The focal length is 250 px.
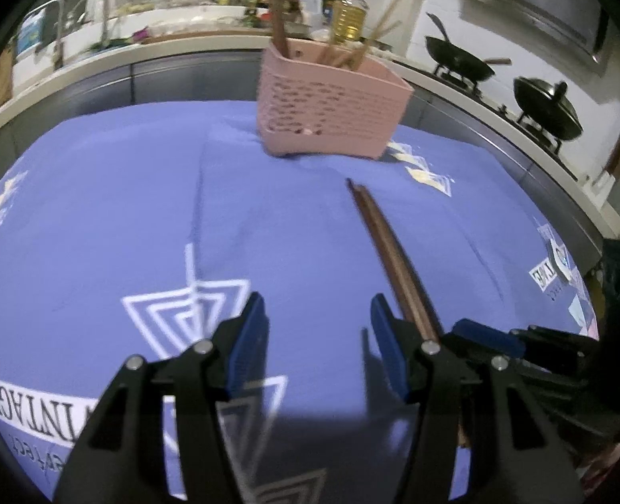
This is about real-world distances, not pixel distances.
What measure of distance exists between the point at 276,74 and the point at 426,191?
0.21 metres

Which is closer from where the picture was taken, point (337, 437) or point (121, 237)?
point (337, 437)

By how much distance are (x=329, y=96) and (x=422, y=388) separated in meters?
0.24

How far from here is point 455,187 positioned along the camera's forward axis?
0.994 feet

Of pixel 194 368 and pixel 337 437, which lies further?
pixel 337 437

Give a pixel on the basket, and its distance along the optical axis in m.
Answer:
[329,109], 0.217 m

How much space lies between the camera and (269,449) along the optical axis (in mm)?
95

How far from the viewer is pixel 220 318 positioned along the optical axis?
0.13 m

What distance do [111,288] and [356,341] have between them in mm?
162

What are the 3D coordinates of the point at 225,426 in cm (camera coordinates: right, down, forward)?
(-4.4, 9.0, 9.8)

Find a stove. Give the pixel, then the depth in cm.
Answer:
[458,80], 65.9 cm

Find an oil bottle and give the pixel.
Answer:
(349, 18)

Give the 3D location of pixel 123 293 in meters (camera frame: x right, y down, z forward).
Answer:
(-0.118, 0.027, 0.122)

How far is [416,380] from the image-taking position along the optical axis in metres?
0.06

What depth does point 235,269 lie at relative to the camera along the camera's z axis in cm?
15.3

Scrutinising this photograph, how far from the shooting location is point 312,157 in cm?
25.3

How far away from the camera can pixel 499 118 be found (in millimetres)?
452

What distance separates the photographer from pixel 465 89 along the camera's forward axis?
2.160 feet

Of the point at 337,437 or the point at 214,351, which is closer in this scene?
the point at 214,351

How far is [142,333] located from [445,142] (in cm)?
61.5
